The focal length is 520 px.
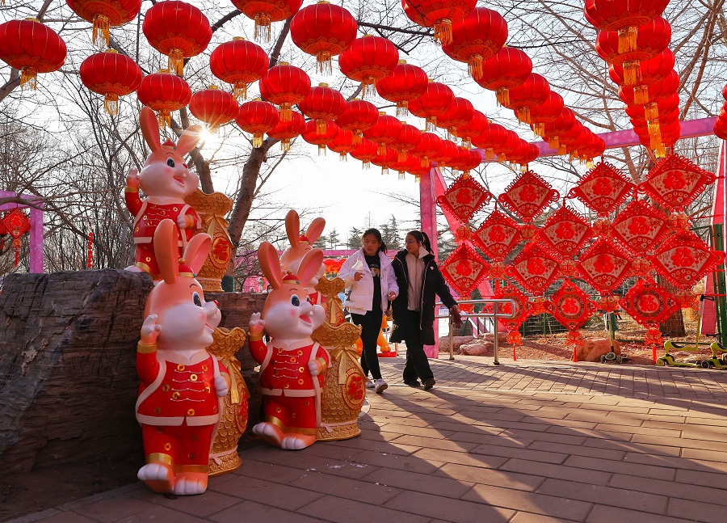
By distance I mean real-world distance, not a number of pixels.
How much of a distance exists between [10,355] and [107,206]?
27.3 ft

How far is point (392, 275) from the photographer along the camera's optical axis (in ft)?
19.7

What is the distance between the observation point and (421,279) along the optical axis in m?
6.09

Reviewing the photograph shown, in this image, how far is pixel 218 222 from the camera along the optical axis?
4.66 metres

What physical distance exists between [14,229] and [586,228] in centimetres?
1214

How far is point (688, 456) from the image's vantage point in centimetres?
331

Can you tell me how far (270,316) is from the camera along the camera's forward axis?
369cm

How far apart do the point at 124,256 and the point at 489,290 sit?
820cm

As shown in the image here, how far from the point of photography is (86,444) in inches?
121

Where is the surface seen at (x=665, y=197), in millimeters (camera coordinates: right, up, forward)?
(5007, 1059, 8586)

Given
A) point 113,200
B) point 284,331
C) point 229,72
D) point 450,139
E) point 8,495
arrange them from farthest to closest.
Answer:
point 113,200 → point 450,139 → point 229,72 → point 284,331 → point 8,495

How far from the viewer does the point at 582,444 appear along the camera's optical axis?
3.65m

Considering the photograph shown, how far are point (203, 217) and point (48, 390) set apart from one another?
214 centimetres

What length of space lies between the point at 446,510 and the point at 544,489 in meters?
0.63

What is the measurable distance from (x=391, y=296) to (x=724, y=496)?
3626mm

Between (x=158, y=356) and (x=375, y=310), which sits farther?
(x=375, y=310)

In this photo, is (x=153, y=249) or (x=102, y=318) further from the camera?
(x=153, y=249)

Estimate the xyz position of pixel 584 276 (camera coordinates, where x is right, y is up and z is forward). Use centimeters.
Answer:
(394, -27, 923)

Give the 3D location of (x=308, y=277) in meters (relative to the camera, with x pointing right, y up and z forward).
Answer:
(-0.42, -0.12, 3.92)

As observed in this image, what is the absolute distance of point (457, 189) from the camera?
9672 millimetres

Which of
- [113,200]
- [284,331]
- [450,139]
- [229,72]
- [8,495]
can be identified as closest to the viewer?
[8,495]

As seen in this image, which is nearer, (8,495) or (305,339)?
(8,495)

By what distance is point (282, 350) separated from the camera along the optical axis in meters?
3.65
